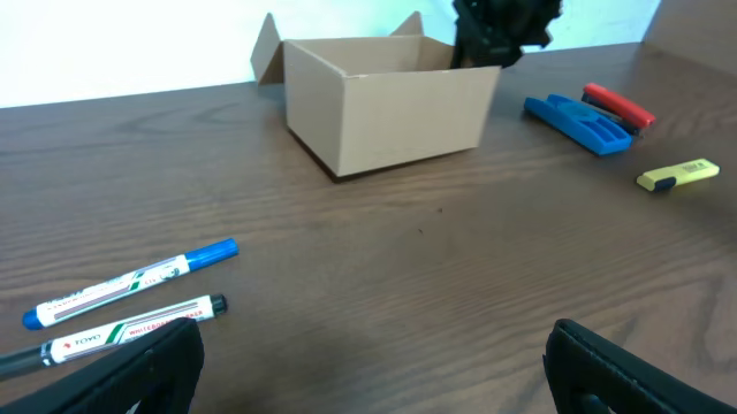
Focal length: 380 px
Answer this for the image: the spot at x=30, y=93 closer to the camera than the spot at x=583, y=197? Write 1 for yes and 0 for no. 0
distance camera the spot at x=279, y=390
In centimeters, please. The depth is 22.9 cm.
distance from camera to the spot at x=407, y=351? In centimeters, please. Looks like 25.3 cm.
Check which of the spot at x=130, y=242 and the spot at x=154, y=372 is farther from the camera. The spot at x=130, y=242 sits farther back.
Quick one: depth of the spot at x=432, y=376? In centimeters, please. Close to 24.1 cm.
